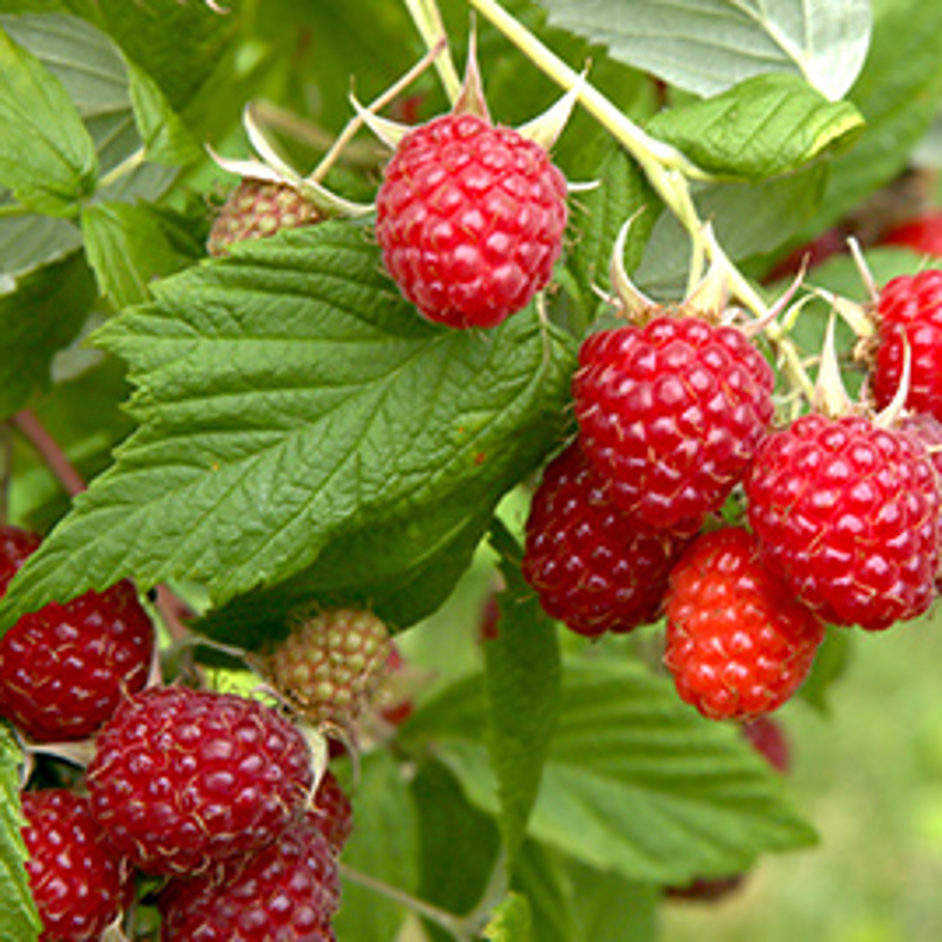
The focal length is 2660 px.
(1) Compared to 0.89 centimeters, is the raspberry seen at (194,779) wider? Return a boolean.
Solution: True
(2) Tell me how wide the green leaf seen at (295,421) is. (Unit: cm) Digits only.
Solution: 3
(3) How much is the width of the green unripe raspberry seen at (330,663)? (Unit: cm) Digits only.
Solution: 1
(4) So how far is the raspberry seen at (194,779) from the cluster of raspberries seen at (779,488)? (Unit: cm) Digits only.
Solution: 6
